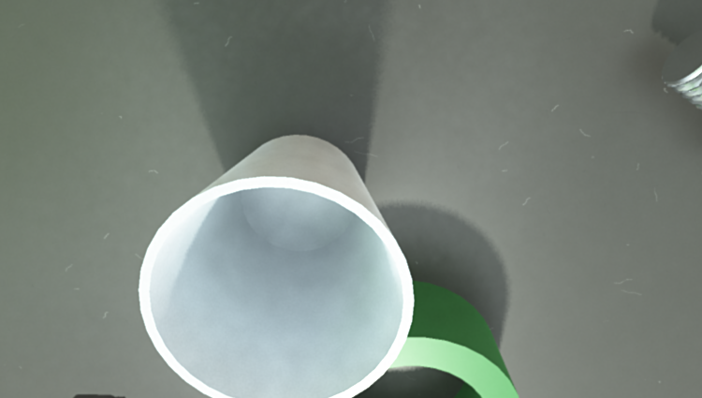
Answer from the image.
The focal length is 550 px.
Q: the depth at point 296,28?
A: roughly 233 mm
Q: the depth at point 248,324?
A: roughly 215 mm
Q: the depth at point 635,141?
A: roughly 253 mm
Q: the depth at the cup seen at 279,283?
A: roughly 243 mm
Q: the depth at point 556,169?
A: roughly 257 mm
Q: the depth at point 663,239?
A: roughly 271 mm
